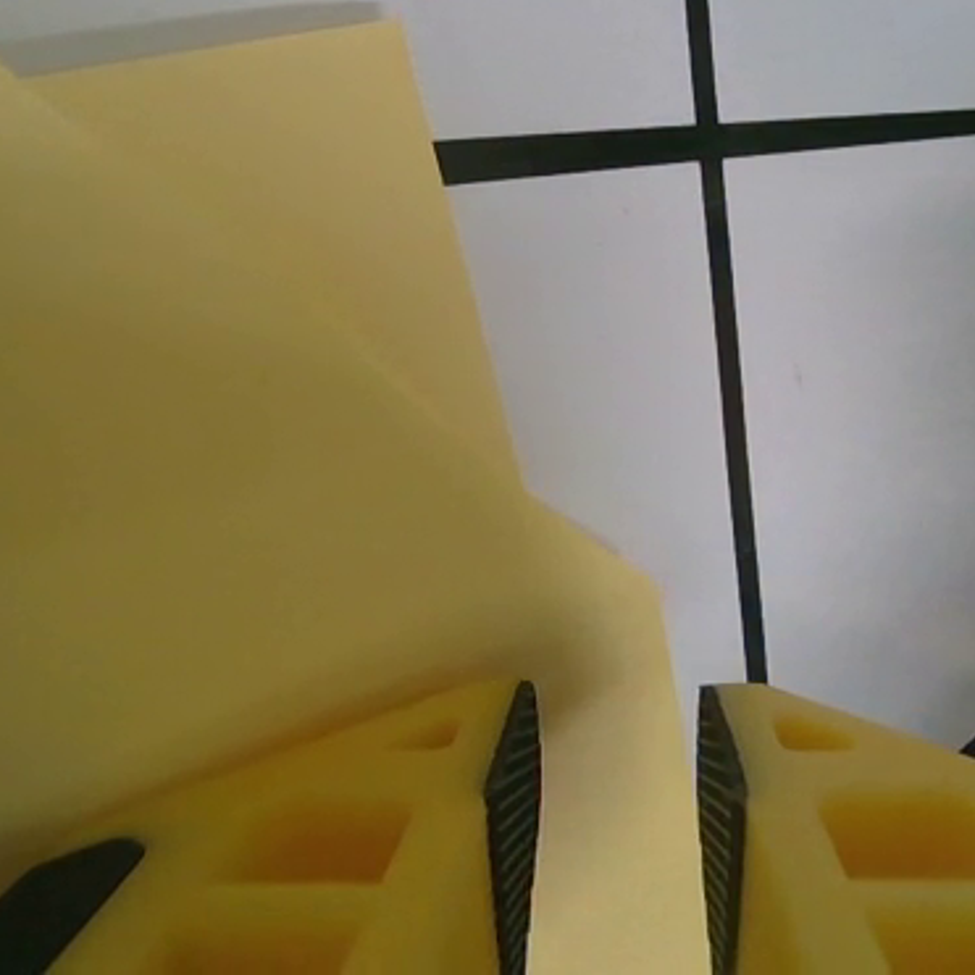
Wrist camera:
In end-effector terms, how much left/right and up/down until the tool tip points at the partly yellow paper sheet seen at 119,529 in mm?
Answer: left: 34 mm, then up: 30 mm
